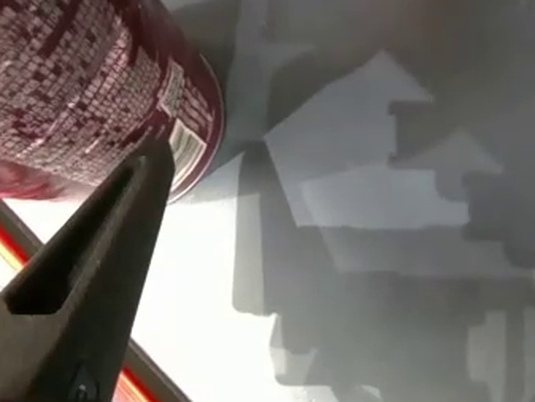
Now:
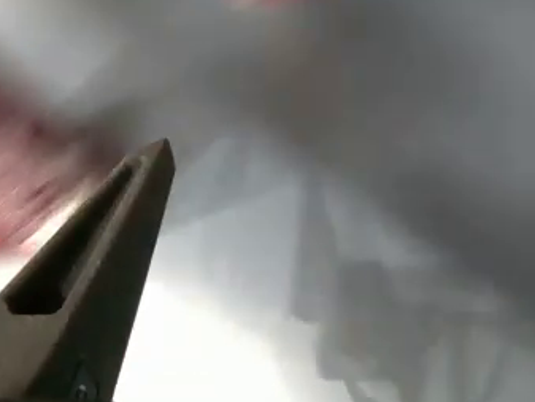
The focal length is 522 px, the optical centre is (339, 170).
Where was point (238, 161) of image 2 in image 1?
[393, 78]
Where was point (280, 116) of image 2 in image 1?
[457, 25]
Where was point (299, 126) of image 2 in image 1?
[481, 44]
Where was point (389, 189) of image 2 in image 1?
out of view
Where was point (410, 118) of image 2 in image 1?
out of view
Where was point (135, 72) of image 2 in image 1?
out of view
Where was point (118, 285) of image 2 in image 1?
on the gripper
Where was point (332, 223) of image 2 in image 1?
[507, 190]
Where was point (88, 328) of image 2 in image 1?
on the gripper
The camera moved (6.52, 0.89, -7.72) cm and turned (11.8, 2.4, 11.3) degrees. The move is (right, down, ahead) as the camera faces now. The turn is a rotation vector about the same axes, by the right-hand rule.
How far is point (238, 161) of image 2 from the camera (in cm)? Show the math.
Same point in image 1: (393, 78)
Lens distortion: small
Without the rotation = (393, 78) rotated by (-11.8, -2.4, -11.3) degrees = (362, 179)
Shift in x = 362 - 238 = 124 px
Pixels from centre = 362 - 339 = 23 px
Depth = (focal length * move right - pixels from centre * move ahead) / shift = (522 * 6.52 - 23 * (-7.72)) / 124 = (3403.44 - (-177.56)) / 124 = 3581 / 124 = 28.9 cm
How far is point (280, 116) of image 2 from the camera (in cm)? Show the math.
Same point in image 1: (457, 25)
Lens distortion: small
Without the rotation = (457, 25) rotated by (-11.8, -2.4, -11.3) degrees = (411, 119)
Shift in x = 411 - 280 = 131 px
Pixels from centre = 411 - 339 = 72 px
Depth = (focal length * move right - pixels from centre * move ahead) / shift = (522 * 6.52 - 72 * (-7.72)) / 131 = (3403.44 - (-555.84)) / 131 = 3959.28 / 131 = 30.2 cm
